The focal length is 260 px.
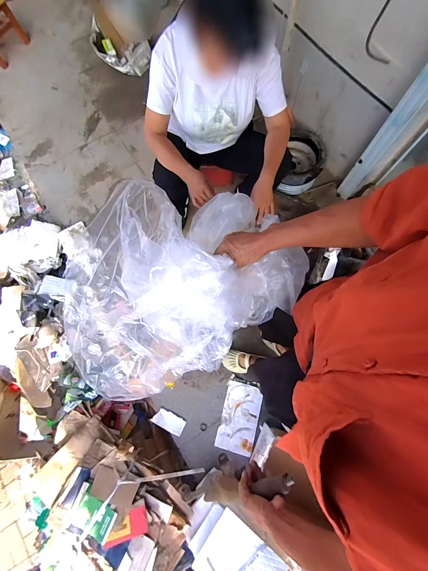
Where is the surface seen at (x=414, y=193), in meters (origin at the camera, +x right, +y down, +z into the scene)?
(0.230, -0.105, 0.296)

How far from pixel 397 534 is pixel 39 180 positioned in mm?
1981

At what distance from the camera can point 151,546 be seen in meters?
0.859

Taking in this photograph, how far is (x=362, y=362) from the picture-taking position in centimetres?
23.1

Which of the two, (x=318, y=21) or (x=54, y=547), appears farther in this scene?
(x=318, y=21)

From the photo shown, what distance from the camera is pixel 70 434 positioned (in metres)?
1.005

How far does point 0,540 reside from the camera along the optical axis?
134.1 centimetres

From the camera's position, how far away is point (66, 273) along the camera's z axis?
134.0 cm

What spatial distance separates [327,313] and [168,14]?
8.606ft

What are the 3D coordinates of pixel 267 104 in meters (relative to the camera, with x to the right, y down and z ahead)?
(0.201, -0.673, 0.962)

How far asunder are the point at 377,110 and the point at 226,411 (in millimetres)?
1474

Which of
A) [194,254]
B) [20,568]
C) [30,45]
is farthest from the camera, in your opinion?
[30,45]

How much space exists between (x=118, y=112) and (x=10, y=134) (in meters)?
0.688

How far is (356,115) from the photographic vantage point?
4.146 ft

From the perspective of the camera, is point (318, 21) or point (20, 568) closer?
point (318, 21)

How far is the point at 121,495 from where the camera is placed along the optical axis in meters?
0.915

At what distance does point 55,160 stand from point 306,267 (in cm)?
171.3

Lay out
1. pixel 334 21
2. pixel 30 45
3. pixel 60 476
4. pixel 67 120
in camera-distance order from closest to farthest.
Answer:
pixel 60 476
pixel 334 21
pixel 67 120
pixel 30 45

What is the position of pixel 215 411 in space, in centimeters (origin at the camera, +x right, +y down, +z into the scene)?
(0.6, 58.8, 120.1)

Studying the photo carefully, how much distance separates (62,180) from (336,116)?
61.88 inches

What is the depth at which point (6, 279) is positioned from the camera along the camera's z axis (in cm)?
137.6

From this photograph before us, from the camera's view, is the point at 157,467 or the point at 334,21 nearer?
the point at 157,467

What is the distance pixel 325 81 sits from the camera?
1.239m
